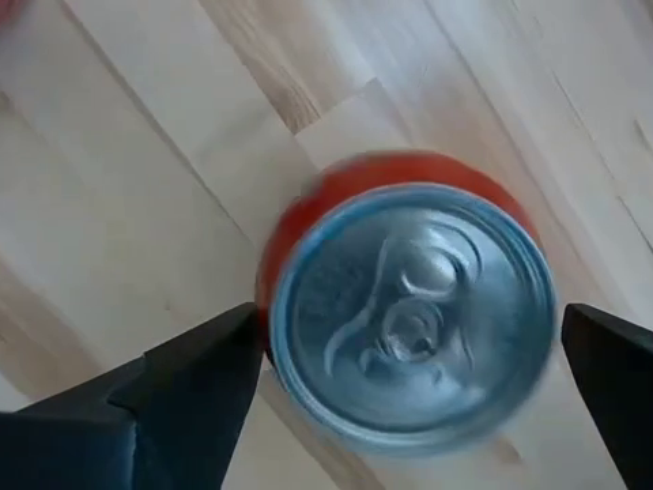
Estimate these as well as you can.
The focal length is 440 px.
I need the depth offset of the bench seen at (176,177) relative to the red can seen at (399,306), please. (Unit: centimeters)
10.5 cm
Is it the surface at (606,289) or the surface at (365,293) that's farther from the camera?
the surface at (606,289)
For the log: distance between the red can seen at (399,306) and the surface at (578,289), in centimeters?
15.2 cm
i need the depth for the surface at (578,289)
(Unit: centimeters)
20.4 cm
I'd like to know the distance between the bench seen at (176,177) and the surface at (246,196). (Unit: centimeters)
3.1 cm
What depth would a depth sensor at the camera report for the surface at (7,334), in centimeters?
22.0 cm
